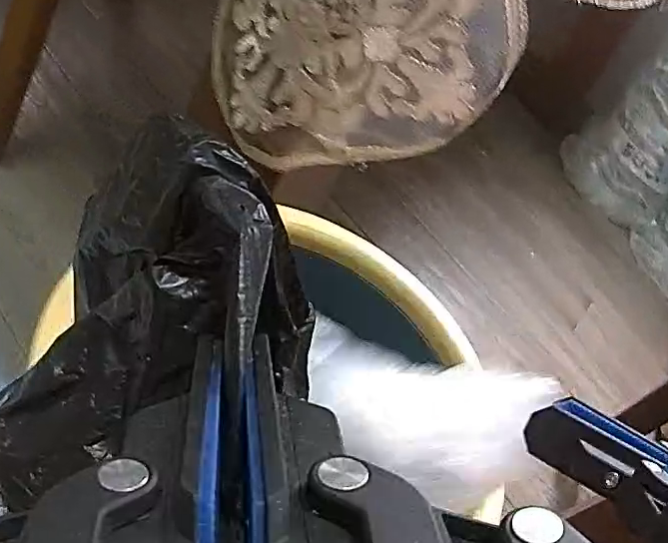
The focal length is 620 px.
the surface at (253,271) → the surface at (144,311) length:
26 mm
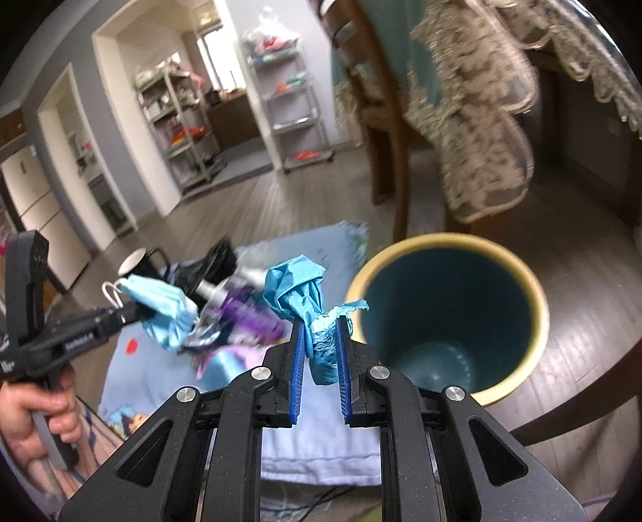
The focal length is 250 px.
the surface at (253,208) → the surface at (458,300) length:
1176 mm
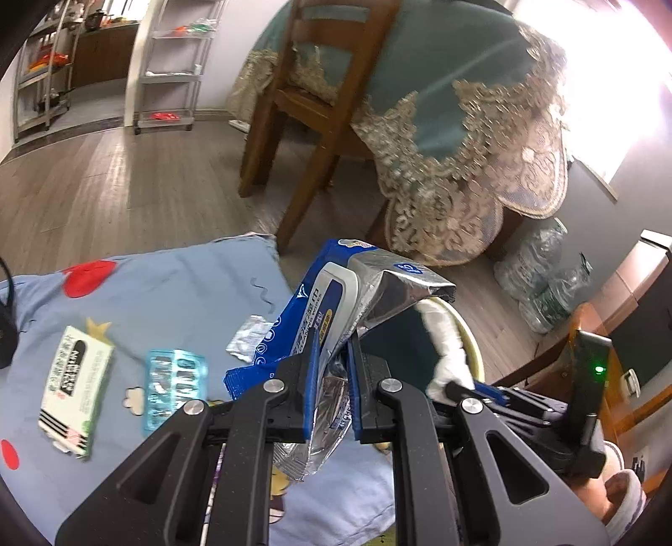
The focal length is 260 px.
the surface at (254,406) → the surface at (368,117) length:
512 mm
